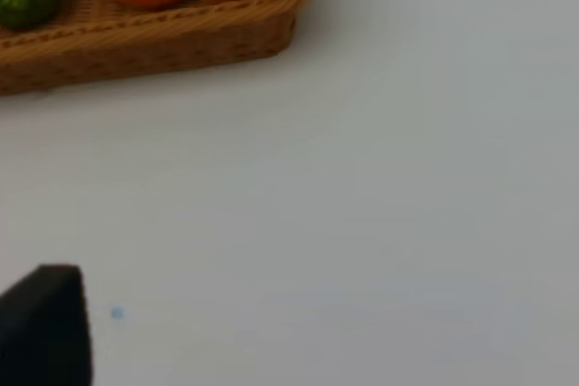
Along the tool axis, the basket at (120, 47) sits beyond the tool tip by 385mm.
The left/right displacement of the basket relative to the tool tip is 144mm to the left.
